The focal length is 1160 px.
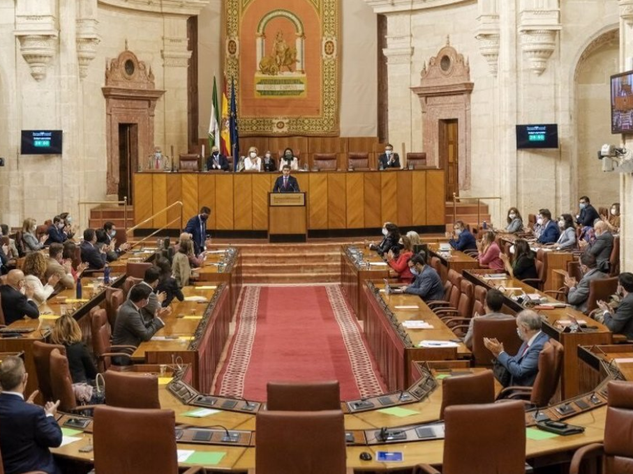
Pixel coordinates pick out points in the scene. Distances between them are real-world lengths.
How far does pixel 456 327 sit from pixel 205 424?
199 inches

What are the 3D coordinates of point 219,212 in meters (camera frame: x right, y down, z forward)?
(-1.92, -0.48, 22.86)

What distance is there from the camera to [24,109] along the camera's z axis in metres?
22.6

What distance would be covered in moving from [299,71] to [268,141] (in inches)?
74.0

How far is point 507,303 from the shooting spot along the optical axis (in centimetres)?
1239

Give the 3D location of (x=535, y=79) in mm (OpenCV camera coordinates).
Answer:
(4350, -3125, 23066)

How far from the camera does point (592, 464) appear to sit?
6.87 m

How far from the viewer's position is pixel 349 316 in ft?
54.9

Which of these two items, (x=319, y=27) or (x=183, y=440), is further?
(x=319, y=27)

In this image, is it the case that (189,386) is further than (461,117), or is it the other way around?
(461,117)

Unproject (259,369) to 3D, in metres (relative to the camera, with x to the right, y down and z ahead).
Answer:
(-0.62, 1.47, 12.72)

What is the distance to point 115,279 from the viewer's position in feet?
48.7

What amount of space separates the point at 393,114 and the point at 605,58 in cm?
576

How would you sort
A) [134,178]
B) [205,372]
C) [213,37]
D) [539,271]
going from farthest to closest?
[213,37], [134,178], [539,271], [205,372]

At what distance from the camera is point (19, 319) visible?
11.4m

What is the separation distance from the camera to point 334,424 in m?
5.93

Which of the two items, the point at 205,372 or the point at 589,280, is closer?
the point at 205,372

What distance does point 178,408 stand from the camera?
7.68 metres

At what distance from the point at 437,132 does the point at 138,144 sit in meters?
6.83

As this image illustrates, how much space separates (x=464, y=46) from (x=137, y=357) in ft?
58.9

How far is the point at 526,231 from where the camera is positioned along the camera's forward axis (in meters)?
21.5

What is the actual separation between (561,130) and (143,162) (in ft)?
30.4

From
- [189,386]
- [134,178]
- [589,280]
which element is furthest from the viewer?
[134,178]
